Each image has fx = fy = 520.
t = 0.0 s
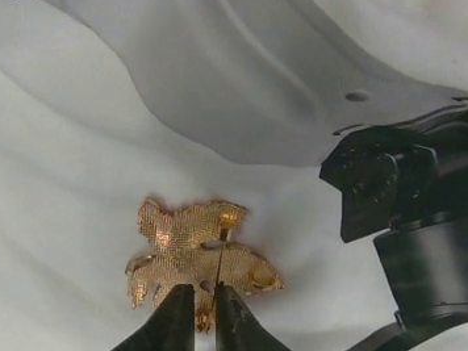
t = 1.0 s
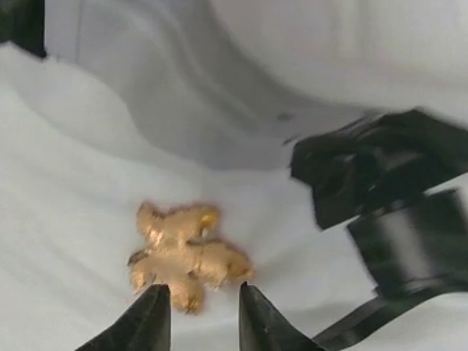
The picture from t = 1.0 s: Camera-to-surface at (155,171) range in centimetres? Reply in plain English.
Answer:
Maybe 17.5 cm.
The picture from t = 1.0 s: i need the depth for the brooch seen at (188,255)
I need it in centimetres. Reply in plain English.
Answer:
Roughly 18.5 cm.
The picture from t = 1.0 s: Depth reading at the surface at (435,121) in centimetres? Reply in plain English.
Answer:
Looks like 13.2 cm.
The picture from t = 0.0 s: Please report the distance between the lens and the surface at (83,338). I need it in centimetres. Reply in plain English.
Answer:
It's 16.4 cm away.
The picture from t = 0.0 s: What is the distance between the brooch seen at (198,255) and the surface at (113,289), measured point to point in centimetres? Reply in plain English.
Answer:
I'd say 3.1 cm.
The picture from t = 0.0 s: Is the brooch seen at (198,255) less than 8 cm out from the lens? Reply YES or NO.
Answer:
NO.
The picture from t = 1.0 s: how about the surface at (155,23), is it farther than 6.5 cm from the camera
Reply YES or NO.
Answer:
YES.
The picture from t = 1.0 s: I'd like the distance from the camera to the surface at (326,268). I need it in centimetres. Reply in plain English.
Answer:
Roughly 18.9 cm from the viewpoint.
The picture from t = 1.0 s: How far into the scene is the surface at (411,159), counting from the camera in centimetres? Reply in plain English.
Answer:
It's 16.1 cm away.
